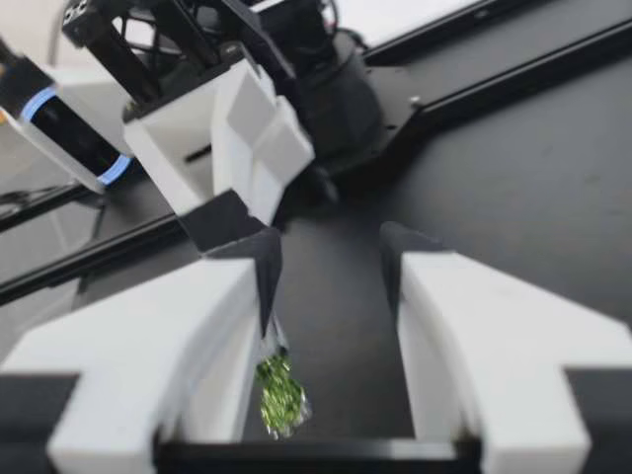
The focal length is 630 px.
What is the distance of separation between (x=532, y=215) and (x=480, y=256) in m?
0.057

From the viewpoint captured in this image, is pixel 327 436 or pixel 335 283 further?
pixel 335 283

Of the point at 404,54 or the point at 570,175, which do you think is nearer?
the point at 570,175

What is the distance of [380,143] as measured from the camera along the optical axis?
2.116 ft

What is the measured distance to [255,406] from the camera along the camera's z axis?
47.0cm

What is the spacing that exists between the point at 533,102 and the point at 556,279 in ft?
0.816

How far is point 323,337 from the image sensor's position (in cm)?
50.0

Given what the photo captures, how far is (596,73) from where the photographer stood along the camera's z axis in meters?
0.621

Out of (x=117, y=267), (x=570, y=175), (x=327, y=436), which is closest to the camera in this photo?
(x=327, y=436)

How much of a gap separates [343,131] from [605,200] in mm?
261

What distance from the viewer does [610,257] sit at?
44.7 cm

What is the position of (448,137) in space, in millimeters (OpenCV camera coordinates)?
(138, -110, 640)

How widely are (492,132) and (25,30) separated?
0.662 metres

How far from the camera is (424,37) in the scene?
0.814 m

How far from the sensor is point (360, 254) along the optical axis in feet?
1.827

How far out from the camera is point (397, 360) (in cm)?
45.5

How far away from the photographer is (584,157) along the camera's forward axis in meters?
0.539

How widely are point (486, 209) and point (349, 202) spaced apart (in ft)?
0.461

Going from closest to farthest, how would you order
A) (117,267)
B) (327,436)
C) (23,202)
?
(327,436), (117,267), (23,202)

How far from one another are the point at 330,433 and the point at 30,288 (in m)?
0.470

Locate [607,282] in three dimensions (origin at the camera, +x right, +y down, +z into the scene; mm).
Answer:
(202, 25, 431)

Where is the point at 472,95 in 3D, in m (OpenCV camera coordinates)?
(0.166, -0.157, 0.656)

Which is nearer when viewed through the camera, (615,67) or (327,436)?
(327,436)
